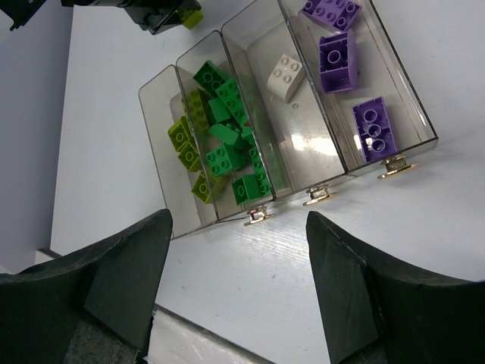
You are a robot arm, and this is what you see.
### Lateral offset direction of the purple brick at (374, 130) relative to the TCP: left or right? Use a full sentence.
To grasp the purple brick at (374, 130), the jaws have to slide right.

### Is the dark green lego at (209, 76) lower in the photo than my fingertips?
No.

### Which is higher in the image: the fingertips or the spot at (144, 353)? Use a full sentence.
The fingertips are higher in the image.

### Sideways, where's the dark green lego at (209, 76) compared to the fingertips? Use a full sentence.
The side offset from the fingertips to the dark green lego at (209, 76) works out to 5.1 cm to the left.

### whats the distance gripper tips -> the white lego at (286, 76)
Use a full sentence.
The white lego at (286, 76) is located 25.5 cm from the end effector's fingertips.

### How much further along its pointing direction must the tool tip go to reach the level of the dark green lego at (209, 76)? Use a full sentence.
The approach depth from the fingertips to the dark green lego at (209, 76) is about 29.5 cm.

